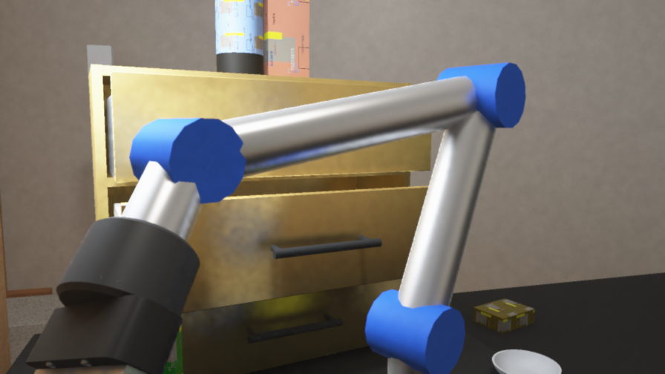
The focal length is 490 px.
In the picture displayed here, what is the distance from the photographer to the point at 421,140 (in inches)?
30.25

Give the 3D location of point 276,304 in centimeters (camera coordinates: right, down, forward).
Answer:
(-8.2, 17.1, 71.9)

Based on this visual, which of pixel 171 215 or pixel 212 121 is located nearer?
pixel 171 215

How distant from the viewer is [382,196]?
26.02 inches

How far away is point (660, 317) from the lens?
97.5 cm

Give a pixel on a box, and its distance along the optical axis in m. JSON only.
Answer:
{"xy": [503, 315], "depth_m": 0.902}

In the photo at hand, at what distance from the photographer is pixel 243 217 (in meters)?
0.576

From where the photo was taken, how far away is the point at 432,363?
37.9 cm

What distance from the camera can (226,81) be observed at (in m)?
0.621

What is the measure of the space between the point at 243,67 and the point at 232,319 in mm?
382

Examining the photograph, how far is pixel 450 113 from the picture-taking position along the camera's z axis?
41.2 cm

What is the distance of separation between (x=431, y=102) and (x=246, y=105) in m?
0.304

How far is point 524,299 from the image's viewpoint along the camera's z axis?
107.4 cm

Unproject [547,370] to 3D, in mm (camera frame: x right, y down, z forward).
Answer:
(318, 272, 731)

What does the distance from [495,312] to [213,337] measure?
52.3 centimetres

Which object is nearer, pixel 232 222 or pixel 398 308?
pixel 398 308

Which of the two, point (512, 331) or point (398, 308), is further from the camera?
point (512, 331)

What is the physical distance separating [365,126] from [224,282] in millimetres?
293
